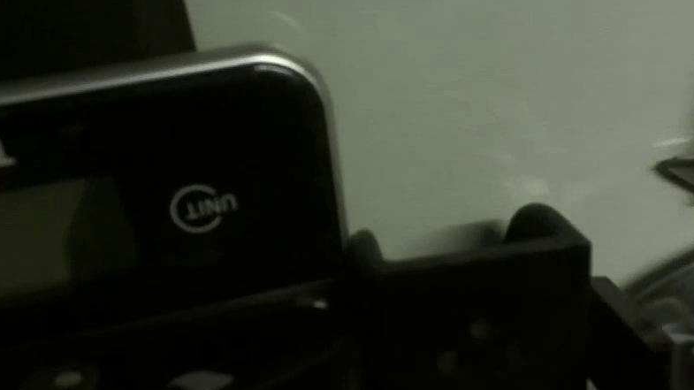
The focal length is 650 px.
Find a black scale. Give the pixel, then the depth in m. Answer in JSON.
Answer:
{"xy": [155, 156], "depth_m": 0.129}

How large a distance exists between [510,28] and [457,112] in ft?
0.072

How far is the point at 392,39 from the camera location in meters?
0.147

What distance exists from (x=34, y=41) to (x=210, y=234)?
1.98 inches

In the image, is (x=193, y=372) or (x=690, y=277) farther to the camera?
(x=690, y=277)

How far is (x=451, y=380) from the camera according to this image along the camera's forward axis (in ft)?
0.459

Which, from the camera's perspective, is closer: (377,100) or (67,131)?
(67,131)

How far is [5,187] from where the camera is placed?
0.413 ft

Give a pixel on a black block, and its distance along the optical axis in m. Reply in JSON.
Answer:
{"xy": [482, 340], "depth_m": 0.139}

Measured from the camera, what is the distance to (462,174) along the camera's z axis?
6.34 inches

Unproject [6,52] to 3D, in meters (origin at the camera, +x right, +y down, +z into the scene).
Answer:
(-0.065, -0.027, 0.123)

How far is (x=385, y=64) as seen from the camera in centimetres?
14.9

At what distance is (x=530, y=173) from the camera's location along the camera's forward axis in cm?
16.3

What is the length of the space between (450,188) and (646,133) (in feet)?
0.164

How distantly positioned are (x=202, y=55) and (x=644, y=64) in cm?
10.2

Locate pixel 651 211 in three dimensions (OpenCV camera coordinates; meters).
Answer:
(0.079, 0.004, 0.169)

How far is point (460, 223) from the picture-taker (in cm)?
16.6

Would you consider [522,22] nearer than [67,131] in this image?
No

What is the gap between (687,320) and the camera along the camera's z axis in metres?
0.167
